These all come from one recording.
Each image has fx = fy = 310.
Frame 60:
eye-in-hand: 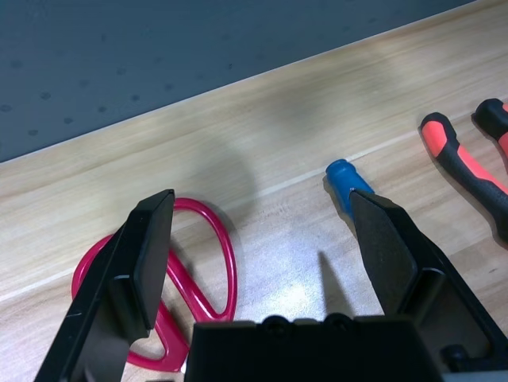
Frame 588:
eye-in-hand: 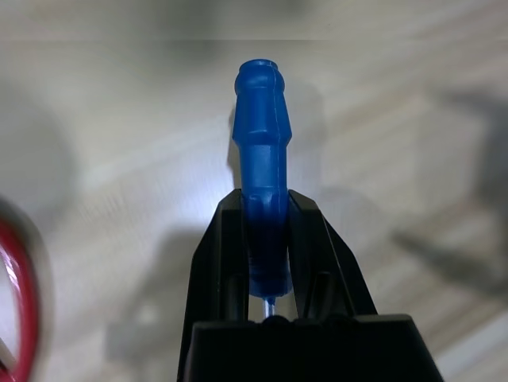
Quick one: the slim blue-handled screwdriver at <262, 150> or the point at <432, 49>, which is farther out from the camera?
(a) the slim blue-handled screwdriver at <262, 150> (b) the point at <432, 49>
b
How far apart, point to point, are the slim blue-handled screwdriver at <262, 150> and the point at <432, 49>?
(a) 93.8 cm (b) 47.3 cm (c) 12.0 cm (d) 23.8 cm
c
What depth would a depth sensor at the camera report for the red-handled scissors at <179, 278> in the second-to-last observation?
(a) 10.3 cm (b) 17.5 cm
b
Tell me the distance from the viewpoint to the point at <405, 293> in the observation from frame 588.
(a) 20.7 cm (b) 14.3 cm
b
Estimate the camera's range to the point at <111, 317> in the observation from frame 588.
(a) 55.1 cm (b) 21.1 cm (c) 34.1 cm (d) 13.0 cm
d
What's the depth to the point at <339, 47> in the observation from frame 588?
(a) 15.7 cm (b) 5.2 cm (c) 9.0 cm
a
